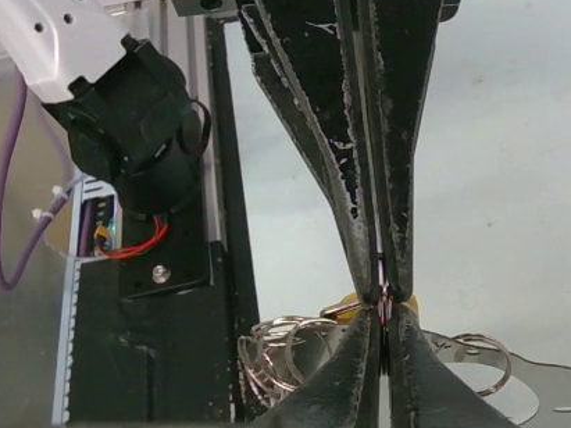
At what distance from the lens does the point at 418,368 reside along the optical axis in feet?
0.318

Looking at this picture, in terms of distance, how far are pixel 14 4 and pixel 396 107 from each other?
13.22 inches

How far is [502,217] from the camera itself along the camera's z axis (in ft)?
1.542

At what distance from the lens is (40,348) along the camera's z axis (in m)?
0.487

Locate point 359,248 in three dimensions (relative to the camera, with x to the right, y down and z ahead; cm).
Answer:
(1.7, 0.8, 13.7)

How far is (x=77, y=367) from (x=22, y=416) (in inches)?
1.87

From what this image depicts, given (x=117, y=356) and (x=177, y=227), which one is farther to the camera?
(x=177, y=227)

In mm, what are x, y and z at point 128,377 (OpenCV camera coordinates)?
(-112, 119, 451)

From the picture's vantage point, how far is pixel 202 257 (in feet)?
1.621

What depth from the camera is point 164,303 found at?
482 millimetres

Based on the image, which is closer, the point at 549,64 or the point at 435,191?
the point at 435,191

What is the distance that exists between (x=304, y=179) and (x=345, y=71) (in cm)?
41.7

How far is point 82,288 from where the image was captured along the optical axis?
508mm

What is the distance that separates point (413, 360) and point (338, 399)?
0.81 inches

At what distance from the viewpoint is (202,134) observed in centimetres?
55.7

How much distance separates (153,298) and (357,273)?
0.369 meters

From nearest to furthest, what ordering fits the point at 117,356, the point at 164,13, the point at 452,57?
the point at 117,356 < the point at 452,57 < the point at 164,13

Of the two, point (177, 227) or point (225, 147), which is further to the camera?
point (225, 147)

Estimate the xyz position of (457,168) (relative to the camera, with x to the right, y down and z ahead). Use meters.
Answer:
(0.151, -0.040, 0.510)

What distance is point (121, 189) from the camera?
0.502 meters

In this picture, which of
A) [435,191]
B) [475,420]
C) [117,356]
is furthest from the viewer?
[435,191]

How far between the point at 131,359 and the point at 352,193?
14.54 inches

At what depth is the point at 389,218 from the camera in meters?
0.133
